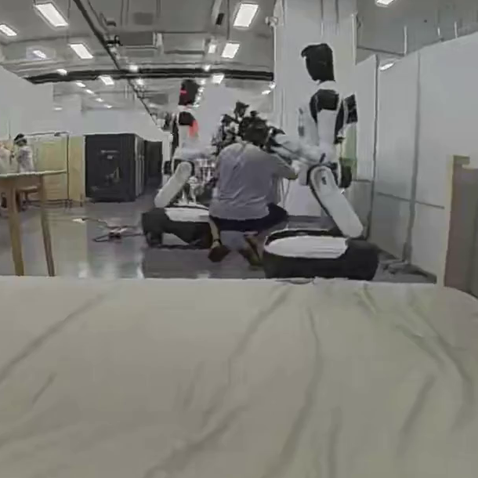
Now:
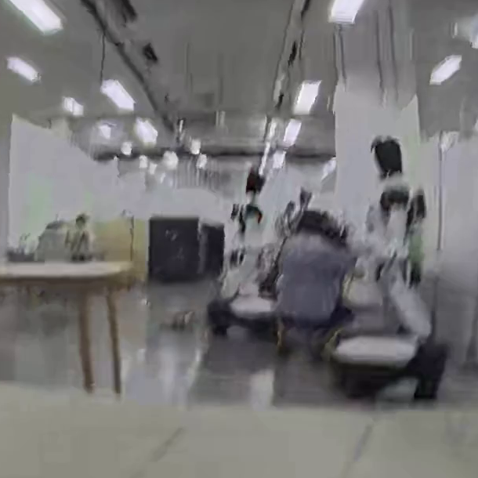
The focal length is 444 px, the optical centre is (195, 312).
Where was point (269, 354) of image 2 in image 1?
[204, 259]
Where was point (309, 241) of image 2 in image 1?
[244, 148]
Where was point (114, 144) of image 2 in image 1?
[49, 66]
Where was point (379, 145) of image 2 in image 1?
[310, 49]
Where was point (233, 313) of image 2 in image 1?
[167, 220]
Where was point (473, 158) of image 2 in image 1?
[408, 73]
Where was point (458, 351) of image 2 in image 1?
[392, 256]
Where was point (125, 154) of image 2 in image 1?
[60, 76]
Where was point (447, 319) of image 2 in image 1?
[382, 227]
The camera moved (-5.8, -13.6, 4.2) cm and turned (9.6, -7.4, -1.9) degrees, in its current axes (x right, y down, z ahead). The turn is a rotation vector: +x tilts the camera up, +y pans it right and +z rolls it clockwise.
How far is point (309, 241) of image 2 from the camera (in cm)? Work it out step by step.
Same point in image 1: (244, 148)
Lens distortion: too large to triangulate
Depth by eye ≈ 305.4 cm
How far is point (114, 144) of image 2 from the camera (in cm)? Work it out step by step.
Same point in image 1: (49, 66)
Lens distortion: too large to triangulate
Depth by eye ≈ 804.8 cm
